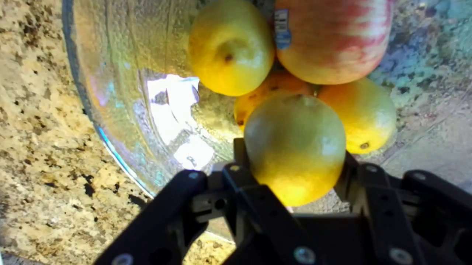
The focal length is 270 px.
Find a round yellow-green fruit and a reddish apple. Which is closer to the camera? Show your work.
Round yellow-green fruit: pixel (295, 147), depth ≈ 12.6 cm
Reddish apple: pixel (332, 44), depth ≈ 15.2 cm
Compare the depths: 12.6 < 15.2
Closer: round yellow-green fruit
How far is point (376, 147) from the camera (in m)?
0.201
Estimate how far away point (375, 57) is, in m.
0.160
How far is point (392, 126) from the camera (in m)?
0.199
